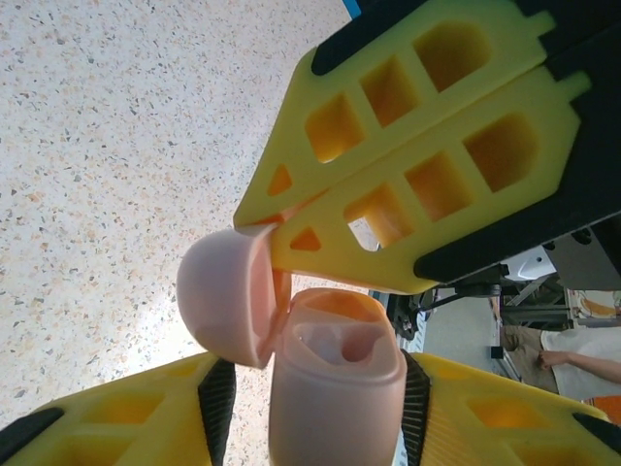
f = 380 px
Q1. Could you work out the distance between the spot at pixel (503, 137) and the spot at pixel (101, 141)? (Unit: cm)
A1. Around 23.6 centimeters, point to point.

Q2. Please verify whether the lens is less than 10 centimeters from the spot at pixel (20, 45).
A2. no

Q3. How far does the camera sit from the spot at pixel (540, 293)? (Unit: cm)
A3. About 339.2 centimeters.

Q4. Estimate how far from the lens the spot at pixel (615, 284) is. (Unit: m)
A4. I'd say 0.095 meters.

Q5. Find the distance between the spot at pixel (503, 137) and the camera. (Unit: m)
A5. Somewhere near 0.064 meters.

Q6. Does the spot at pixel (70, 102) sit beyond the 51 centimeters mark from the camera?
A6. no

